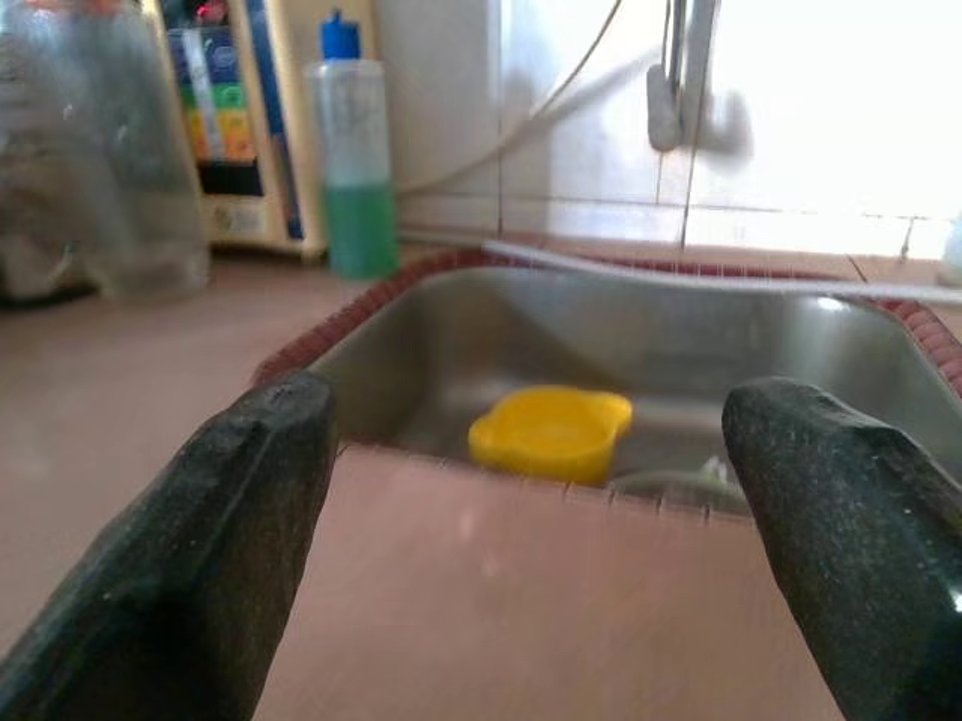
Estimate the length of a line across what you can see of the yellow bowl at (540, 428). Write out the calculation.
Real span ≈ 11.3 cm
Edges: (482, 417), (614, 442)
Apparent span = √((614 − 482)² + (442 − 417)²) = 134 px
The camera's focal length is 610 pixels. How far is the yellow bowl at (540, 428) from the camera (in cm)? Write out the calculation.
Depth = focal length × real span / apparent span = 610 × 11.3 / 134 = 51.4 cm
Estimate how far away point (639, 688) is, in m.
0.177
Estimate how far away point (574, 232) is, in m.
0.638
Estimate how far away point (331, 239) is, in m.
0.519
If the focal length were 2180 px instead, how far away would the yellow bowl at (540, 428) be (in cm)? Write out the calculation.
Depth = focal length × real span / apparent span = 2180 × 11.3 / 134 = 183.8 cm
